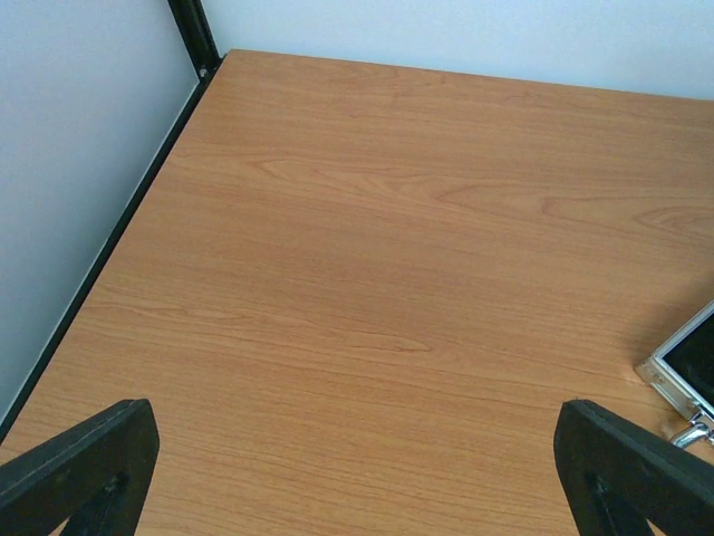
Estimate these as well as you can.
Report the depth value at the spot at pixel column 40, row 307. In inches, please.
16.9 in
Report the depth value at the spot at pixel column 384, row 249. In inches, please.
16.7 in
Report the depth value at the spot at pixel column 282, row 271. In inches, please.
16.3 in
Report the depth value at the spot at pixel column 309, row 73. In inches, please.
22.2 in
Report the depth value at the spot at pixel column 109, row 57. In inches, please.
18.4 in
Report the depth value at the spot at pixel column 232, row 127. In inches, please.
20.4 in
